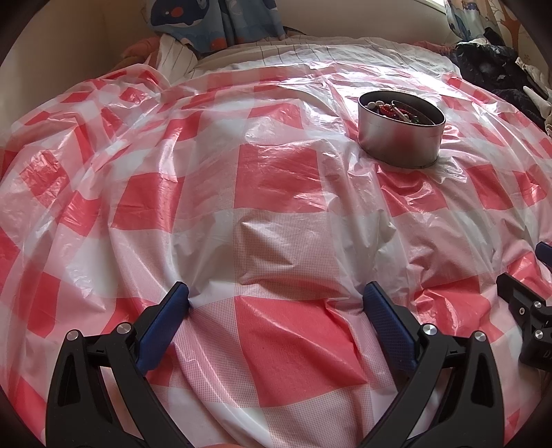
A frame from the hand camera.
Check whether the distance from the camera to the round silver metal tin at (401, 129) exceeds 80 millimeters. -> yep
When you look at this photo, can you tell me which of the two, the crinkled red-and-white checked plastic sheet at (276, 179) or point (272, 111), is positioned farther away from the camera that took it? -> point (272, 111)
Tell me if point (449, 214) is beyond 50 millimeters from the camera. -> yep
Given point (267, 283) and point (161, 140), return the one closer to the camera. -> point (267, 283)
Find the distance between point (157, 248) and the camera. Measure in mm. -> 127
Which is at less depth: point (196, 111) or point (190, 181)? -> point (190, 181)
